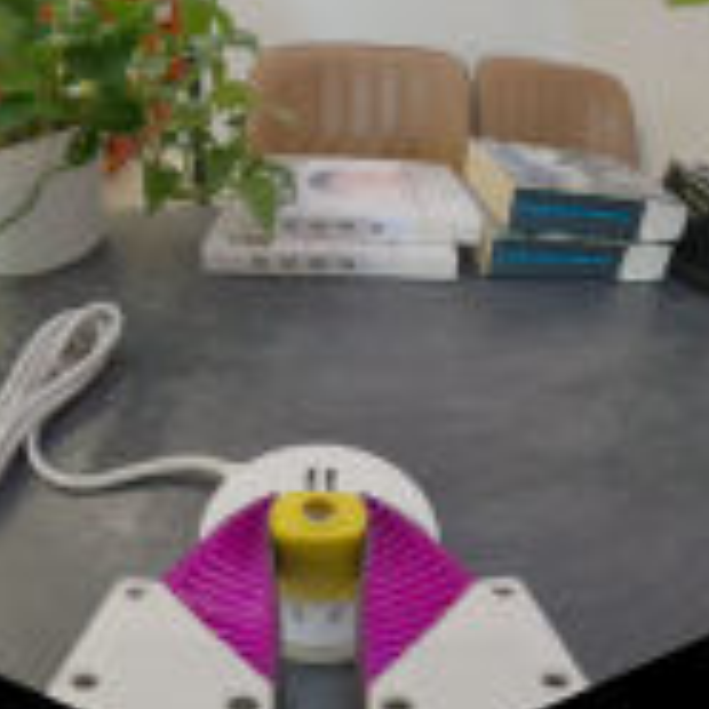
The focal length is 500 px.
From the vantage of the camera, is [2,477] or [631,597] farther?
[2,477]

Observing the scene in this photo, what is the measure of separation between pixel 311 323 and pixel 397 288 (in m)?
0.084

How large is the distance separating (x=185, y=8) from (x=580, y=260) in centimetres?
41.9

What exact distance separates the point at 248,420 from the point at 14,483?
0.481 feet

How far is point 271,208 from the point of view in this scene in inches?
14.41

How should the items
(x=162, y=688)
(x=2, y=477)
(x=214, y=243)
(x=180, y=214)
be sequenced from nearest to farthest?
(x=162, y=688)
(x=2, y=477)
(x=214, y=243)
(x=180, y=214)

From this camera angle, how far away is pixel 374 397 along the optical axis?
0.309 metres

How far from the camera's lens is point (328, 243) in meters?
0.407

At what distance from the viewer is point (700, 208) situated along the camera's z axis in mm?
402

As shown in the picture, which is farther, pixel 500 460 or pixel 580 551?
pixel 500 460

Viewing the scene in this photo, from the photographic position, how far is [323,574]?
0.139 meters

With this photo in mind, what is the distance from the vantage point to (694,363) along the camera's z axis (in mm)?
345

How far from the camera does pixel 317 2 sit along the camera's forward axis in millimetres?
1136

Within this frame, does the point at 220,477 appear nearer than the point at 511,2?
Yes

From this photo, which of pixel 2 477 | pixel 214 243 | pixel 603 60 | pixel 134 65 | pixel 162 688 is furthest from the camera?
pixel 603 60

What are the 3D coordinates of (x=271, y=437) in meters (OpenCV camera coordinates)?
(-0.046, 0.047, 0.279)

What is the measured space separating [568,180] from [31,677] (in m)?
0.517

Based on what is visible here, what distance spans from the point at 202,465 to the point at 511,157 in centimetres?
38.9

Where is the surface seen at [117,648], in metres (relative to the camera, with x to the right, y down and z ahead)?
(-0.042, 0.056, 0.073)

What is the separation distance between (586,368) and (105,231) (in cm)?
46.6

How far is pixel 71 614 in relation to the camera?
7.04 inches

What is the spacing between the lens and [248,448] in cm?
27.1

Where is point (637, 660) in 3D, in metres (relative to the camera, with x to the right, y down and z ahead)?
(0.138, 0.149, 0.171)
